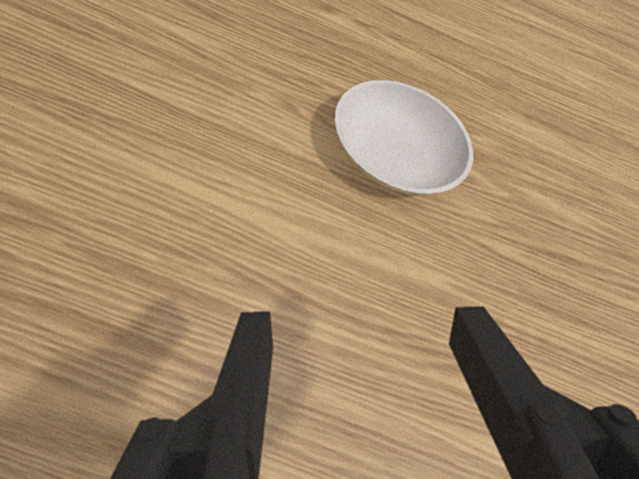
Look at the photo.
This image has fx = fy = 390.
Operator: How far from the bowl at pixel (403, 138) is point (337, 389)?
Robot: 16.3 cm
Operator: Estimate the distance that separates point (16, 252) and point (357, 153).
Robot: 17.9 cm
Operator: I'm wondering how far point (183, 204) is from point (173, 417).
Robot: 10.0 cm
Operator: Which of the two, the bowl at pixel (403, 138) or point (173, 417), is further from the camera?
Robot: the bowl at pixel (403, 138)
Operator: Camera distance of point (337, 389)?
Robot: 17.5 cm
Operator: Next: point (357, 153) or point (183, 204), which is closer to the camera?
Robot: point (183, 204)
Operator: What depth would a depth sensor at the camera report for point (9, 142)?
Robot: 19.3 cm
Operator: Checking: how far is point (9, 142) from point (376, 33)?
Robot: 26.0 cm
